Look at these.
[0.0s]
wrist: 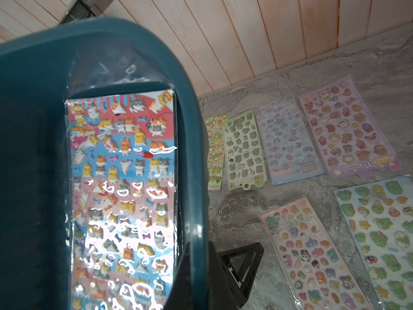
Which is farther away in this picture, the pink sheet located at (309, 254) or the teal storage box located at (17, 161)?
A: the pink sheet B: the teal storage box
A
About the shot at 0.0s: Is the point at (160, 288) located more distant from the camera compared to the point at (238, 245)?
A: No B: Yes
A
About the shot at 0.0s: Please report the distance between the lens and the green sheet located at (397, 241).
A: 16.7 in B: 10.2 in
B
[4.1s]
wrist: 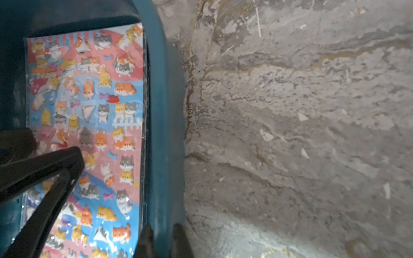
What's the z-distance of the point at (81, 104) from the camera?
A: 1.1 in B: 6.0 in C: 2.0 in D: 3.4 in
B
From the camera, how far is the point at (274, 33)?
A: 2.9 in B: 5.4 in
B
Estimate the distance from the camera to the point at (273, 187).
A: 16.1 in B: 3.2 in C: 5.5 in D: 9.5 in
C
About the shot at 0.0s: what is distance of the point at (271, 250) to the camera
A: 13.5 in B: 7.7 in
A
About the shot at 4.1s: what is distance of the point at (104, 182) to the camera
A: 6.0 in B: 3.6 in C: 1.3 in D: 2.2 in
A
